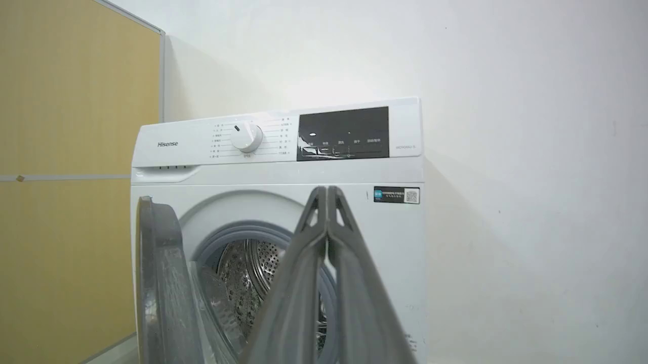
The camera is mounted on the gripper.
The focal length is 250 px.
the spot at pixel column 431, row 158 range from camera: 81 centimeters
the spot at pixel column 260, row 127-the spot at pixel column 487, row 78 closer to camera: The spot at pixel column 260, row 127
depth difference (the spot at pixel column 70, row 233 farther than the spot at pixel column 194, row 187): 34 centimeters
